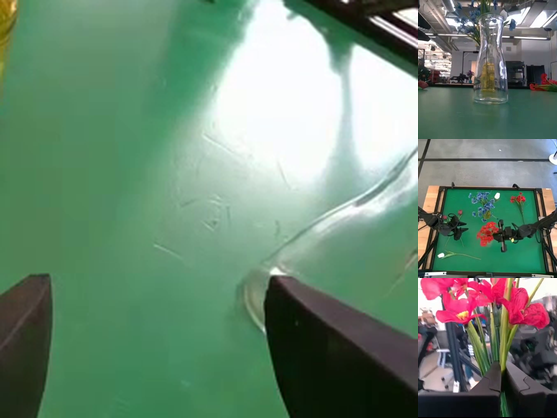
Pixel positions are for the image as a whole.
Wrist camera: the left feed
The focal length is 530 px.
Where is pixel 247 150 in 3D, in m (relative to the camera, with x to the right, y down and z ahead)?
(0.029, -0.048, 0.453)

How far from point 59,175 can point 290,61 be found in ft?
1.07

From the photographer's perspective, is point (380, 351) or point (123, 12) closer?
point (380, 351)

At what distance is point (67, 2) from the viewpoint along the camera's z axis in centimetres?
45.6

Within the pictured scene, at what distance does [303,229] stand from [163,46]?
0.677 feet

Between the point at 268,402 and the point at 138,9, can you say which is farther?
the point at 138,9

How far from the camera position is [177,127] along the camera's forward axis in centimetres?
42.6

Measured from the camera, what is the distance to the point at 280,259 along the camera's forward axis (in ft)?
1.24

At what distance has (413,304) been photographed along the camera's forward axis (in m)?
0.44

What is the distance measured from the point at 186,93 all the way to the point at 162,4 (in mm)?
128

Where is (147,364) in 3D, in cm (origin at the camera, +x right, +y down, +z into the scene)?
(-3.4, 8.5, 29.2)

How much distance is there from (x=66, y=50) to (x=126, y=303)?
0.22 meters

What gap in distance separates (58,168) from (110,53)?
14.7cm

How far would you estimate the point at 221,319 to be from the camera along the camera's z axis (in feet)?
1.10

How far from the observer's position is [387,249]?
0.896ft

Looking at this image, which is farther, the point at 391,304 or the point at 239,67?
the point at 239,67

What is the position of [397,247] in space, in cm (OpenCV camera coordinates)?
(8.5, 1.8, 27.0)

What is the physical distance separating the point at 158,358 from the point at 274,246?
13.7cm

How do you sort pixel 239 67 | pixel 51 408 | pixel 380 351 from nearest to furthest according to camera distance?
pixel 380 351
pixel 51 408
pixel 239 67

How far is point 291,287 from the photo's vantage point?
0.323ft

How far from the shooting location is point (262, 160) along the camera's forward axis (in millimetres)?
453

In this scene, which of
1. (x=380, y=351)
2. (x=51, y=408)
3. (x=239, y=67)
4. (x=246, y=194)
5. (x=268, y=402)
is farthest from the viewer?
(x=239, y=67)

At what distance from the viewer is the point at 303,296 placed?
9.4 centimetres
